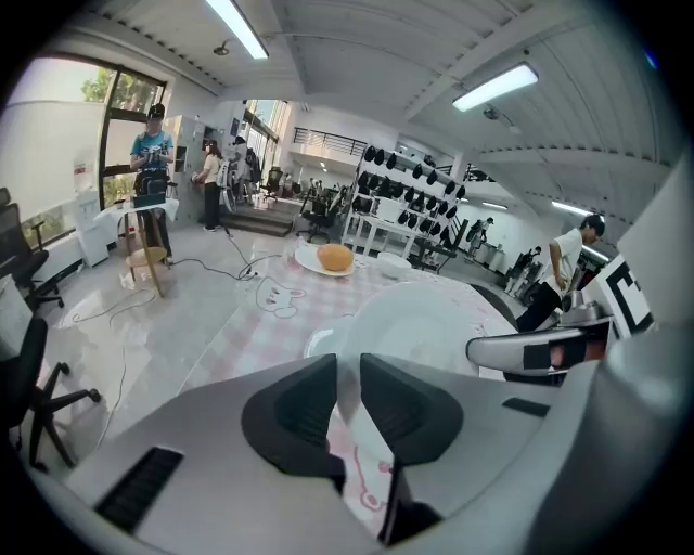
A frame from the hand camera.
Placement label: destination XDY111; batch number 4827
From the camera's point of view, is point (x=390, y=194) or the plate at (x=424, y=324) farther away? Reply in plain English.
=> In terms of distance to the camera, between the plate at (x=424, y=324) and point (x=390, y=194) the larger belongs to point (x=390, y=194).
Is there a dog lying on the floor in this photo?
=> No, there is not.
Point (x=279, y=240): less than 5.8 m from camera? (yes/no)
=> Yes.
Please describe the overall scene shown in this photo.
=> The photo shows a large, bright indoor workspace seen through a wide-angle lens, with gripper jaws in the foreground above a table covered with a pink and white checked cloth. White dishes rest on the table, one of them holding a rounded orange-brown item. Several people, office chairs, a rack of dark objects and large windows are visible in the background.
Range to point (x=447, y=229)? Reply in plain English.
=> Point (x=447, y=229) has a depth from the camera of 2.90 m.
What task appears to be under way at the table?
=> Handling dishes with a gripper, apparently.
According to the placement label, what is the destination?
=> XDY111
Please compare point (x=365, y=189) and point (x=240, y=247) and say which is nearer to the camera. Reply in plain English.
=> Comparing point (x=365, y=189) with point (x=240, y=247), the nearer to the camera is point (x=240, y=247).
